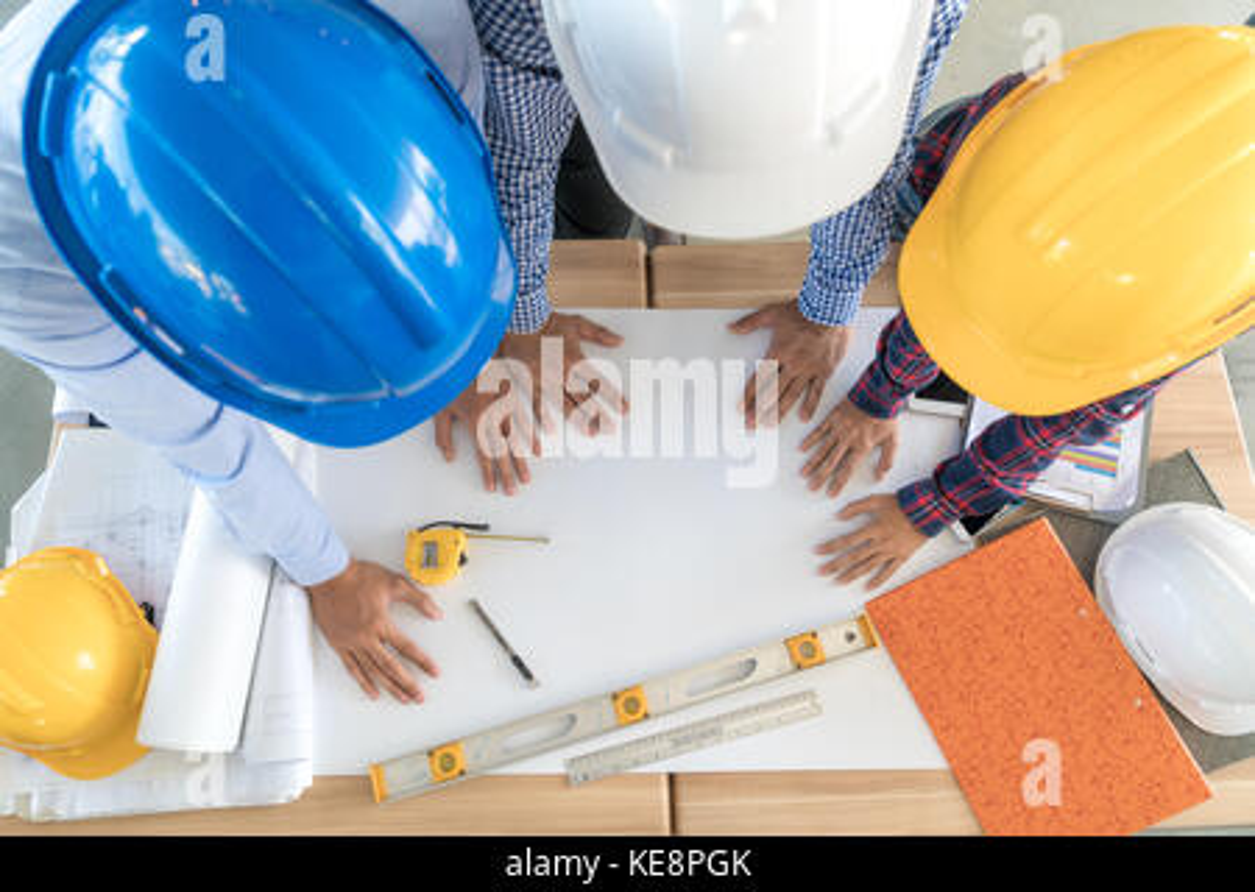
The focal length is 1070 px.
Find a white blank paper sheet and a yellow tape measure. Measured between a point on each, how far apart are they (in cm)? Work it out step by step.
White blank paper sheet: pixel (628, 578), depth ≈ 129.2 cm
Yellow tape measure: pixel (447, 550), depth ≈ 129.3 cm
Difference in the image plane ≈ 22.2 cm
Depth difference = 129.3 - 129.2 = 0.1 cm
Straight-line distance = √(difference in the image plane² + depth difference²) = √(22.2² + 0.1²) = 22.2 cm
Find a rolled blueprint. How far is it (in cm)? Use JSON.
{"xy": [207, 639], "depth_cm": 118.6}
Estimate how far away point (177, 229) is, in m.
0.827
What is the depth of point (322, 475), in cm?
134.9
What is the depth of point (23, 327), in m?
0.976
